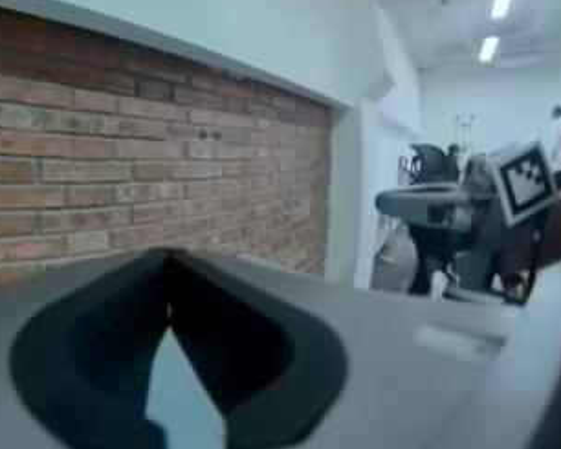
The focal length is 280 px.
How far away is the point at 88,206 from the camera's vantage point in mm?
542

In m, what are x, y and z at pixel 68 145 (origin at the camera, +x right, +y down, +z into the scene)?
(-0.441, -0.142, 0.461)

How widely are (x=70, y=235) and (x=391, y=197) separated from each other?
0.608 m

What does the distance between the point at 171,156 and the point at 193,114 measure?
155 mm

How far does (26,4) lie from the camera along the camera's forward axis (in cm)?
23.8

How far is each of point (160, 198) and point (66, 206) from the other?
265mm

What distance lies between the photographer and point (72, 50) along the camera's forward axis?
0.398m

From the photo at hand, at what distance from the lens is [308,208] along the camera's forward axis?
1584mm

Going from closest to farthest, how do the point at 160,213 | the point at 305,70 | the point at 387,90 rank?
1. the point at 160,213
2. the point at 305,70
3. the point at 387,90

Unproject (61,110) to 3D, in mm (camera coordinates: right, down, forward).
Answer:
(-448, -214, 423)

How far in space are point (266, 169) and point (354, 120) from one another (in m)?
0.817

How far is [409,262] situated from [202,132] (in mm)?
3637

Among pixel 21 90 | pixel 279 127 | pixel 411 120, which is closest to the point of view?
pixel 21 90

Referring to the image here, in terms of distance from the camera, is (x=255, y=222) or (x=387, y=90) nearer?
(x=255, y=222)

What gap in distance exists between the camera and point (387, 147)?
3.466 meters

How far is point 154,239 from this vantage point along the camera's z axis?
28.96 inches

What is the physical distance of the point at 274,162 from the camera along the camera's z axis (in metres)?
1.202

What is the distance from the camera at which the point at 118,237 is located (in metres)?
0.632

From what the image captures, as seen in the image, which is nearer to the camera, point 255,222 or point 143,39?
point 143,39

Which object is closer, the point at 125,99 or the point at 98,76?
the point at 98,76

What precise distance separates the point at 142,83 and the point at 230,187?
1.586ft

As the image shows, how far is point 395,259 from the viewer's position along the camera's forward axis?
150.09 inches

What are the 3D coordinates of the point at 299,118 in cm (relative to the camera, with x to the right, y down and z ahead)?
(11.6, -50.8, 136.2)
